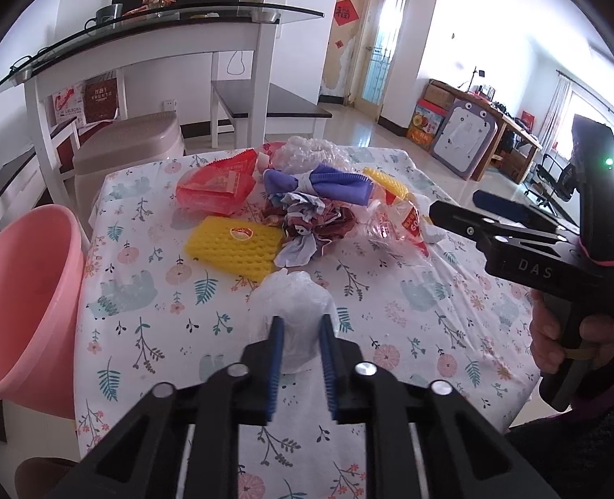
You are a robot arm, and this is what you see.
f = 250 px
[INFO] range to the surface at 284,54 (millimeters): 1343
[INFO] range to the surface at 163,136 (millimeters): 435
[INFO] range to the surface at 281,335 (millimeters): 101
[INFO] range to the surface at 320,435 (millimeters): 119
